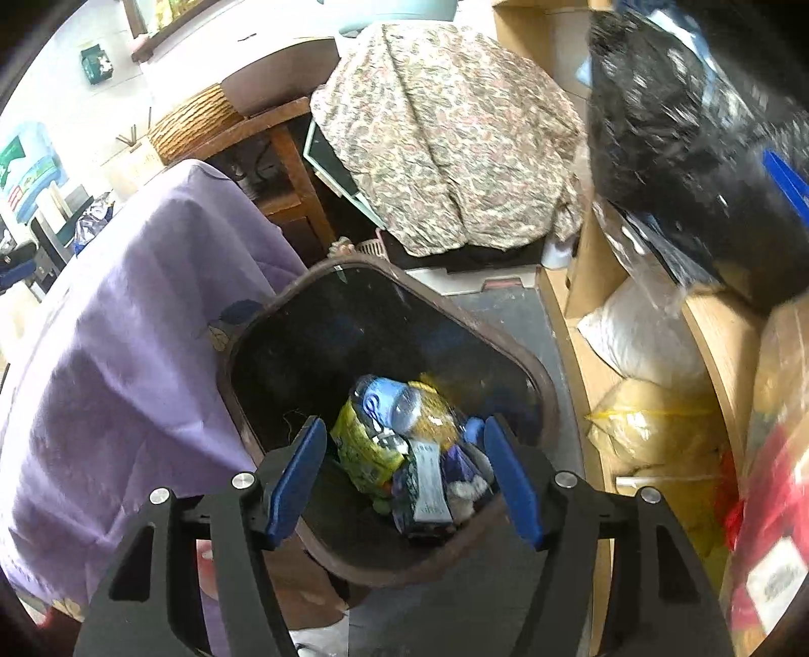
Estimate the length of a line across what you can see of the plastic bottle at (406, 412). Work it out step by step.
Physical size ≈ 6.9 cm
Opposite edges: (399, 434), (415, 385)
Size in pixels = √((415 − 399)² + (434 − 385)²) = 52 px
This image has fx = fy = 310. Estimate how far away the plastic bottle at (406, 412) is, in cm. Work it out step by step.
Depth = focal length × physical size ÷ size in pixels = 310 × 6.9 ÷ 52 = 41.1 cm
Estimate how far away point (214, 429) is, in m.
0.198
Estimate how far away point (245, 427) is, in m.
0.227
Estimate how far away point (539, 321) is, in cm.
83.1
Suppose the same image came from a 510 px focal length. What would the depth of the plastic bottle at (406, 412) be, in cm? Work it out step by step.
Depth = focal length × physical size ÷ size in pixels = 510 × 6.9 ÷ 52 = 67.7 cm
